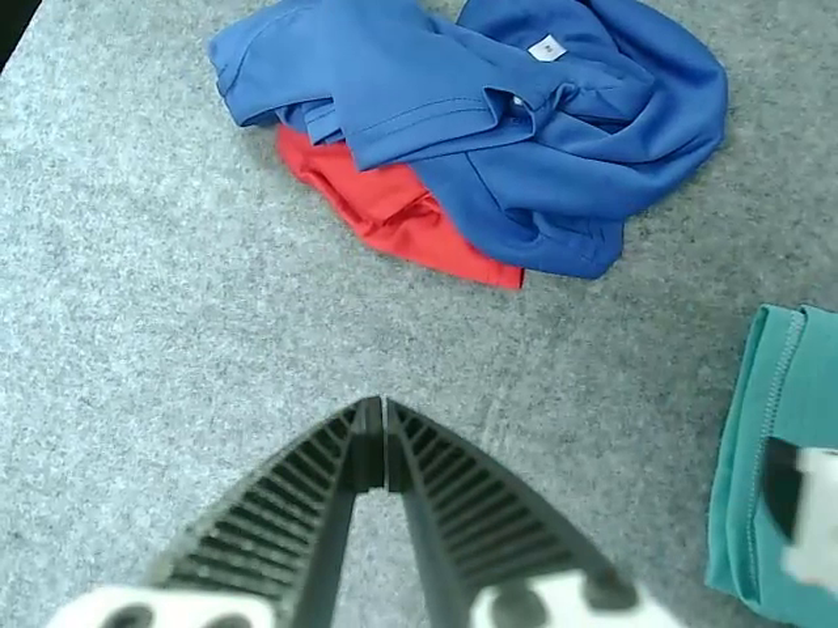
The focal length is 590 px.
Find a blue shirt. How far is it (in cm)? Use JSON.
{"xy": [524, 131], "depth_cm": 26.4}
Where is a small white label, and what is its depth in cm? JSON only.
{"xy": [547, 49], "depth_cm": 32.6}
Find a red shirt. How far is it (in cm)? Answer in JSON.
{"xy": [393, 209], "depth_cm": 30.4}
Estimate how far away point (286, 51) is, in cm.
29.3
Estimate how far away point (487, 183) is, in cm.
26.8
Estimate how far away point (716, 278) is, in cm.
30.1
